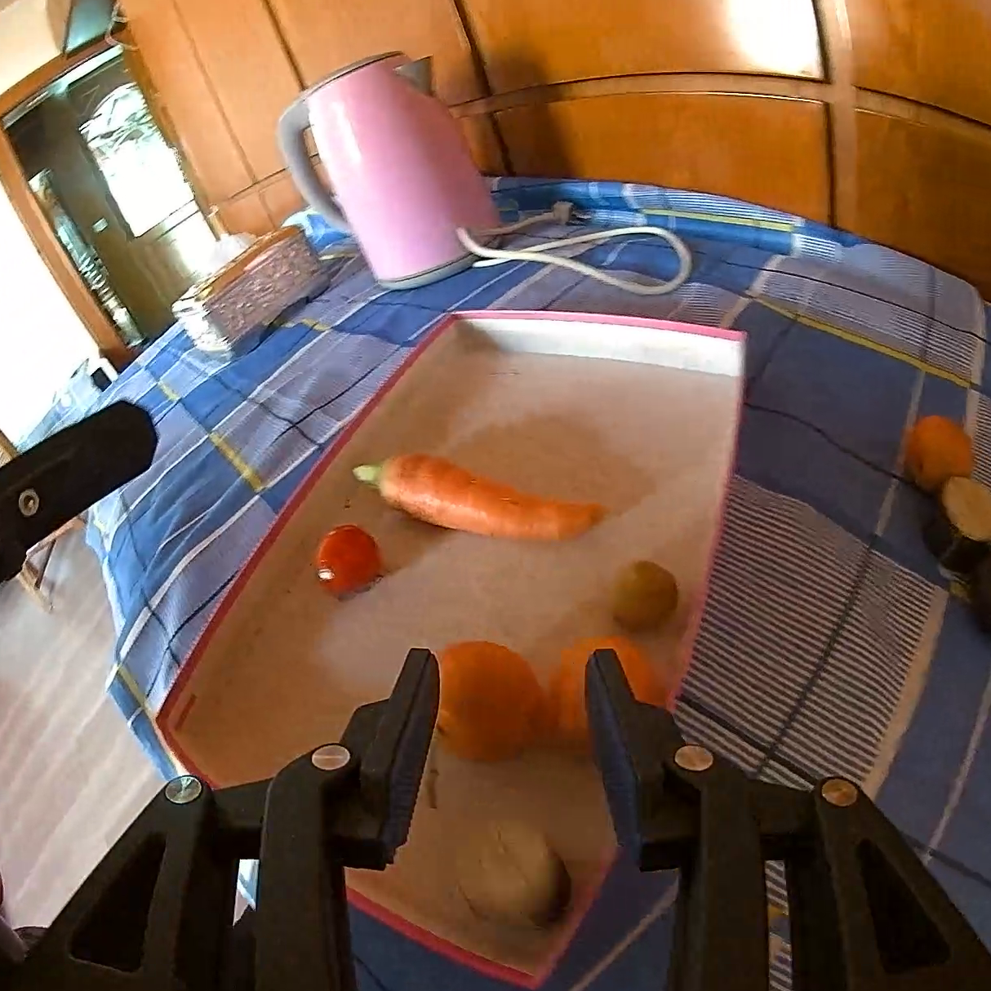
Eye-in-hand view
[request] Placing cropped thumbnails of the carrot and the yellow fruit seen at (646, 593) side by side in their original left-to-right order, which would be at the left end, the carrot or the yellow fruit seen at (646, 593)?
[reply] The carrot.
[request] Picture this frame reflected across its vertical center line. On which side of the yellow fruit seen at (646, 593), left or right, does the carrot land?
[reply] Right.
